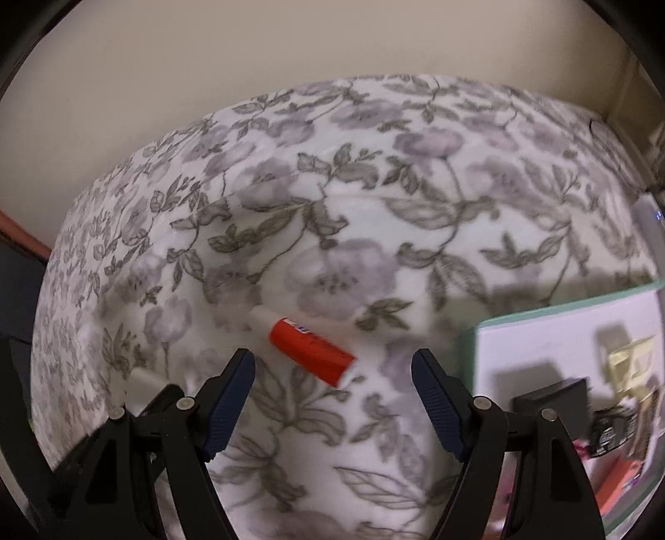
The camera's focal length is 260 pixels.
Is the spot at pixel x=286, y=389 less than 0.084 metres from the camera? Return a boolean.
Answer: False
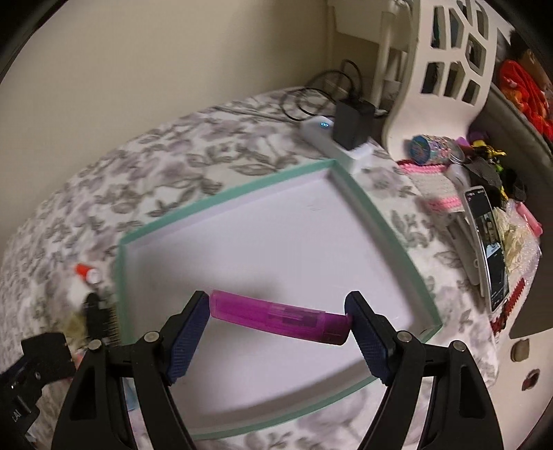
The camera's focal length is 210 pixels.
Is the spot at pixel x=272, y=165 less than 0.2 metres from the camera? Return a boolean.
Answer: False
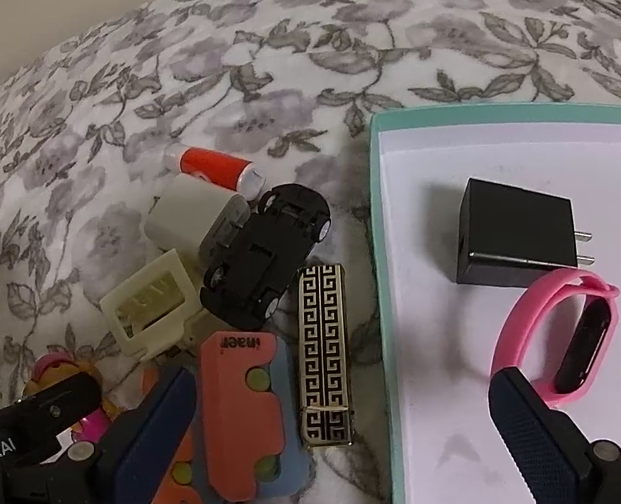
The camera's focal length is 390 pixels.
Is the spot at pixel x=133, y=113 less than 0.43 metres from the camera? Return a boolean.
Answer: True
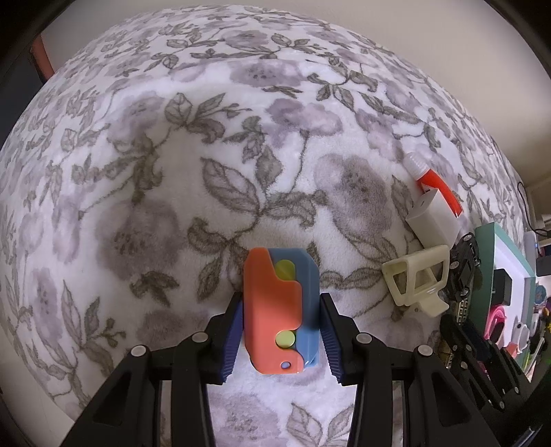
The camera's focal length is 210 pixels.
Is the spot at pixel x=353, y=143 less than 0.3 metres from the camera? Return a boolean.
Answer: True
